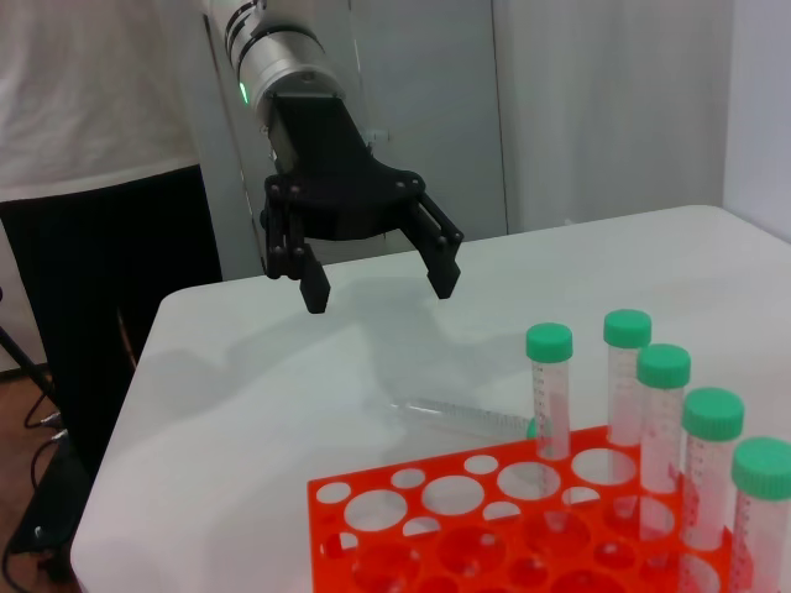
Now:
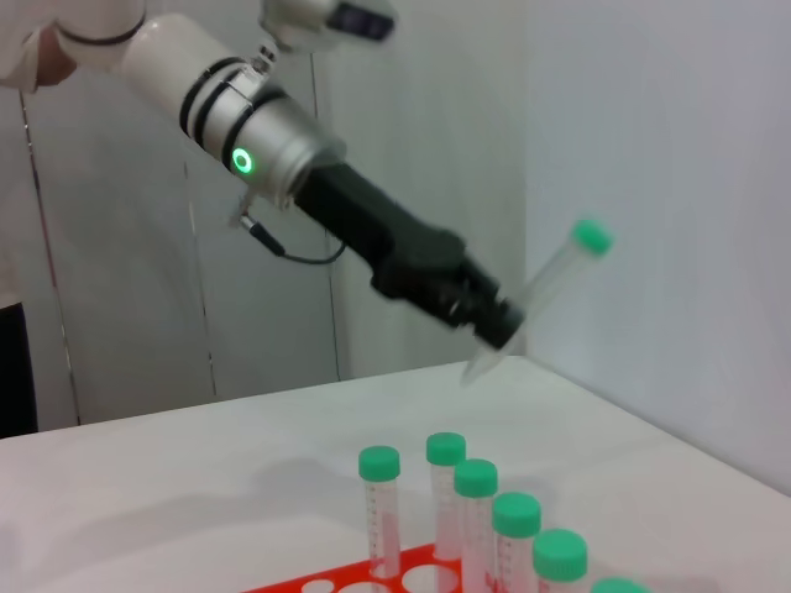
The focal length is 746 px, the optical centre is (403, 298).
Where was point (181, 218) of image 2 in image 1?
[346, 57]
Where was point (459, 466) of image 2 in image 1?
[642, 350]
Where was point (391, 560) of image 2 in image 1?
[559, 441]
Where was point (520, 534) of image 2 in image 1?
[717, 437]
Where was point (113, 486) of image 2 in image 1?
[285, 336]
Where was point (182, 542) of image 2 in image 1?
[349, 396]
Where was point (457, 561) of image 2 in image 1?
[636, 448]
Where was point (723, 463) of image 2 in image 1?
out of view
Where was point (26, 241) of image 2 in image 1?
[203, 87]
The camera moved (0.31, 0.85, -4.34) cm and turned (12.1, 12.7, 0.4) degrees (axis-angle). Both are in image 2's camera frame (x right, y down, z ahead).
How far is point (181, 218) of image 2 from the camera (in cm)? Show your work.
In image 1: (346, 57)
Lens distortion: small
With the camera's turn undone = (346, 57) rotated by (-12.1, -12.7, -0.4) degrees = (179, 217)
Disparity in x = 179 - 181 = -2 px, too small to triangulate
Estimated depth ≈ 194.7 cm
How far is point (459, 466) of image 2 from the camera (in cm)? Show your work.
In image 1: (642, 350)
Lens distortion: small
With the camera's turn undone = (642, 350) rotated by (-12.1, -12.7, -0.4) degrees = (475, 507)
Disparity in y = 507 - 466 = 41 px
Pixels from centre = 507 - 298 = 209 px
Depth = (focal length · move down - pixels from centre · move ahead) / disparity = (746 · 0.85 - 209 · (-4.34)) / 41 = (634.1 - (-907.06)) / 41 = 1541.16 / 41 = 37.6 cm
